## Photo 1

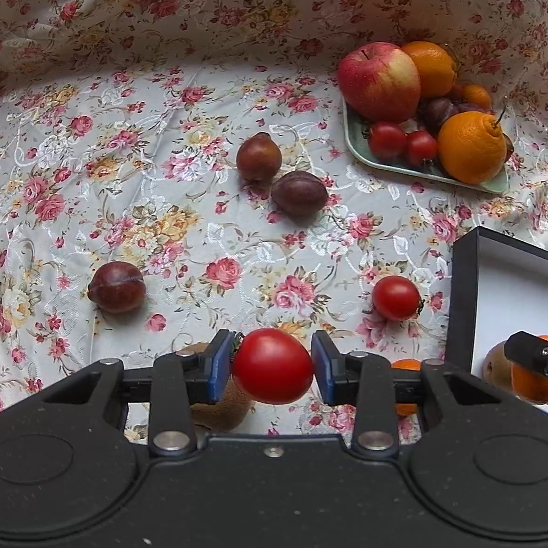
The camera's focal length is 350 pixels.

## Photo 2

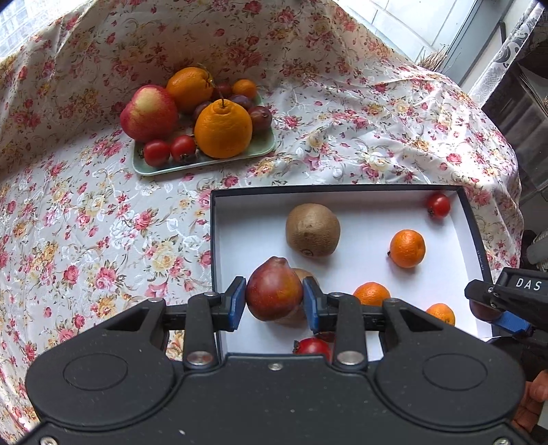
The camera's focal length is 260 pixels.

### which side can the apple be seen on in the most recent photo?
left

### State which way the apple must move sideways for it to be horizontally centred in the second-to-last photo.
left

